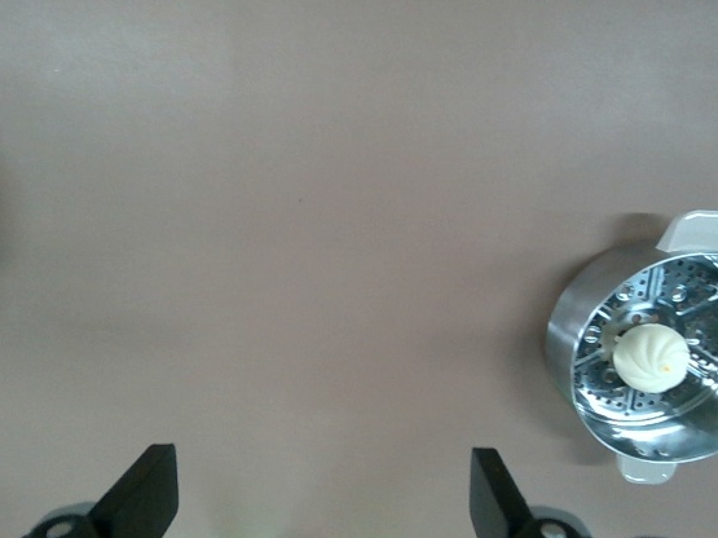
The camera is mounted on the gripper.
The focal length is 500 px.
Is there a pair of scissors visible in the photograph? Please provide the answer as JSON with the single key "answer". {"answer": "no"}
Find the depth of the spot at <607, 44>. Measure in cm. 50.7 centimetres
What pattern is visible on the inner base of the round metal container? The inner base has a pattern of small perforated holes divided by radiating lines.
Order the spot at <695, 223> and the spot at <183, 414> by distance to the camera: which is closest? the spot at <695, 223>
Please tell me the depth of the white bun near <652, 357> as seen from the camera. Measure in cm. 54.2 centimetres
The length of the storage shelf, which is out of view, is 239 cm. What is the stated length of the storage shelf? 239 cm
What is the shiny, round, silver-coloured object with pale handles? It is a metal pot or steamer basket.
